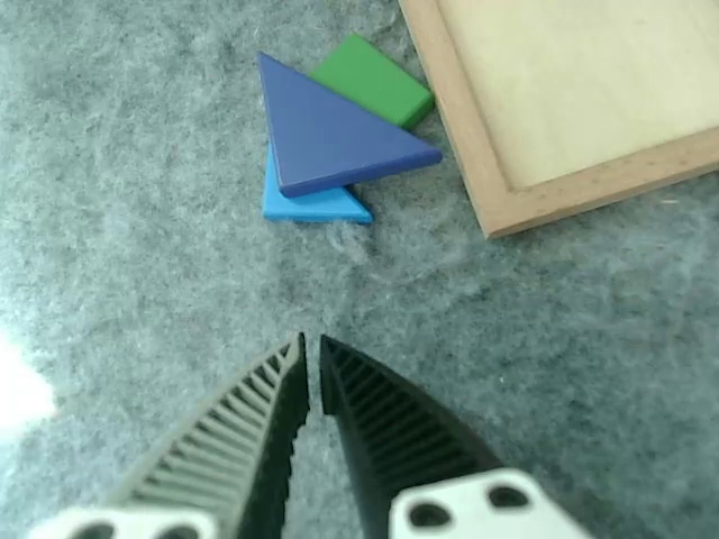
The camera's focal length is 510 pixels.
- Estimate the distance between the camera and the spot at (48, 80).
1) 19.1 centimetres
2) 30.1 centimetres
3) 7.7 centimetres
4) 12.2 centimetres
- 1
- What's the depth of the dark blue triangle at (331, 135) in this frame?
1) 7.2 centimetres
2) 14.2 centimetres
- 2
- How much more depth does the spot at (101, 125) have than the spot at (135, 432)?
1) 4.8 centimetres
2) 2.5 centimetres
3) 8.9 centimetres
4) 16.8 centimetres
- 2
